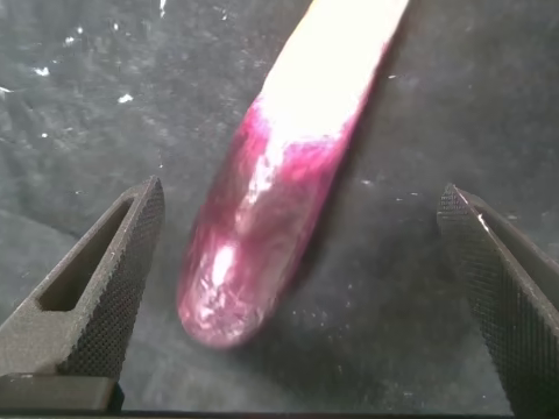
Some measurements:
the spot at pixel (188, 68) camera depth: 14.7 cm
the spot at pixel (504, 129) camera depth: 14.9 cm
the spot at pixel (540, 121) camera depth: 14.7 cm
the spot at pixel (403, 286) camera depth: 17.6 cm
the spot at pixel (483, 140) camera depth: 15.1 cm
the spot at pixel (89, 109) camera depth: 15.5 cm
